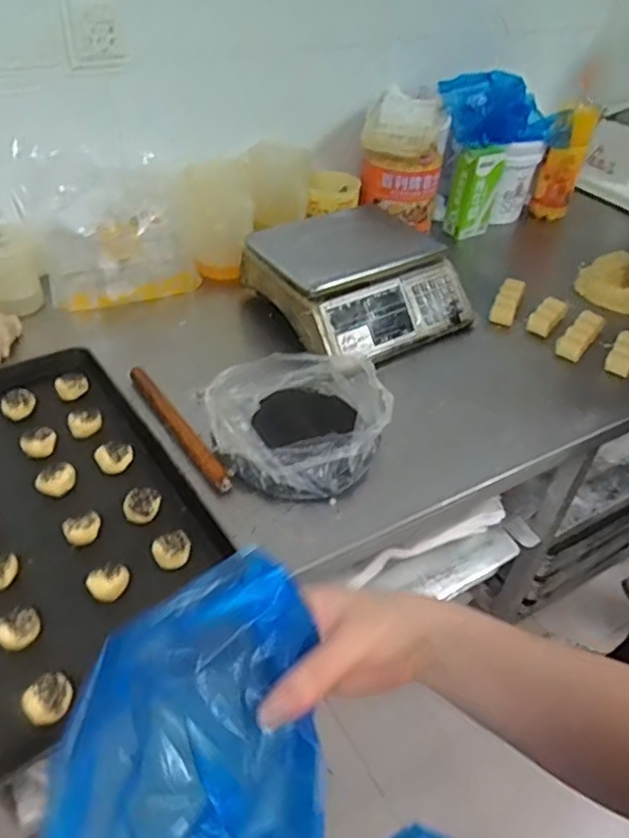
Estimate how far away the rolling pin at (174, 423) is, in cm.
93.1
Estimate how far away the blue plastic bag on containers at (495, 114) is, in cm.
139.1
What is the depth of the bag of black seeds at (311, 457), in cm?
91.4
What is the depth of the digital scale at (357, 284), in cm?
116.8
